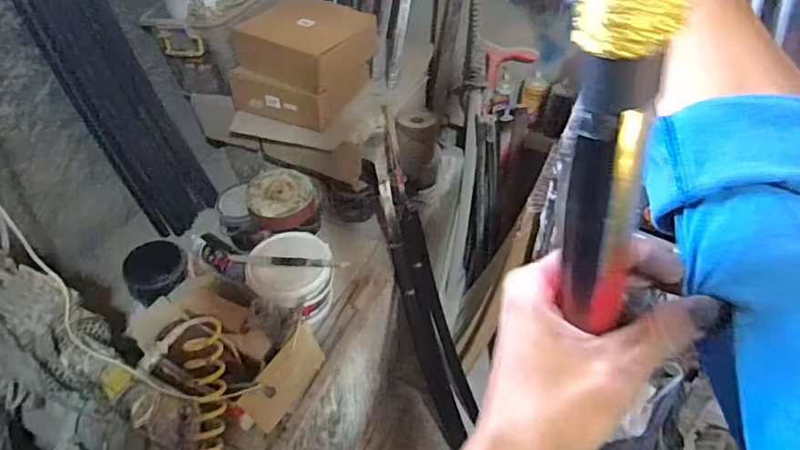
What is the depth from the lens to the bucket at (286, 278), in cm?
117.5
